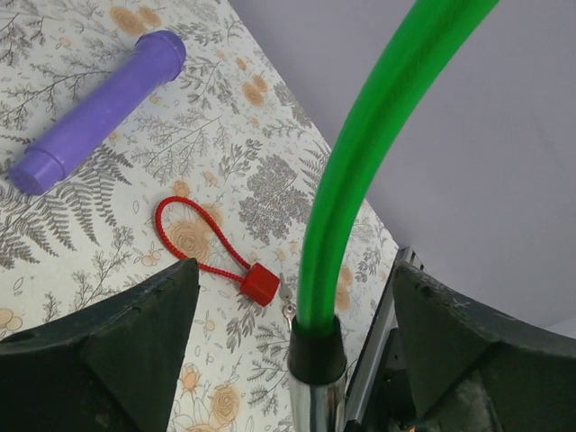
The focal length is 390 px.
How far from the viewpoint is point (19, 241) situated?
0.850 ft

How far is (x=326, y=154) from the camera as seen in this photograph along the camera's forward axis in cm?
63.9

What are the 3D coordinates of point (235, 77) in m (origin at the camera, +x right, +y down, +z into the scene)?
(-0.073, -0.192, 0.542)

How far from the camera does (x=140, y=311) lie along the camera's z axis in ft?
0.312

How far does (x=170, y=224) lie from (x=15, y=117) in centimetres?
14.1

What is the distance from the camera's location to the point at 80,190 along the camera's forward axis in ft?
1.003

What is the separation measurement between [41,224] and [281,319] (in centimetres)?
23.2

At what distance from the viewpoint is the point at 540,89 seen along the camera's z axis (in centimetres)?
53.1

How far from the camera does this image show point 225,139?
464mm

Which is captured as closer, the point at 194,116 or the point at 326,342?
the point at 326,342

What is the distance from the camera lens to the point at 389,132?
74mm

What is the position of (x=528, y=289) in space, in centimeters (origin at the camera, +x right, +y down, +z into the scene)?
(42.0, 12.8, 65.7)

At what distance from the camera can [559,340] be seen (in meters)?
0.073

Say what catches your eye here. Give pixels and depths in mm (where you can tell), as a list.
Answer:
- purple cylinder (99,112): 314 mm
- red cable lock (259,284)

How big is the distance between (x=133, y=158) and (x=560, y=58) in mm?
553

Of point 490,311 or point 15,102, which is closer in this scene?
point 490,311

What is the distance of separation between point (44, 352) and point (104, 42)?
1.350 ft

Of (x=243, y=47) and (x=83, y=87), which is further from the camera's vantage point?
(x=243, y=47)
